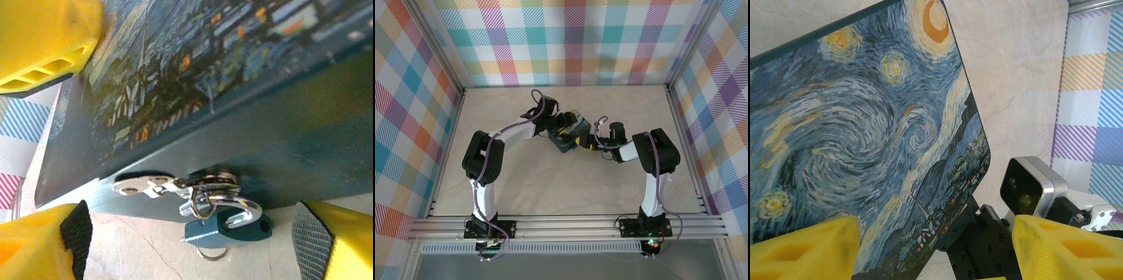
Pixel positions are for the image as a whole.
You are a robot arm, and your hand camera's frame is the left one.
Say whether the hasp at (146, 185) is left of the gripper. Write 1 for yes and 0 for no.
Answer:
1
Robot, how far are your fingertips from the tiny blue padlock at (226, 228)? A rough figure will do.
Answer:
About 1 in
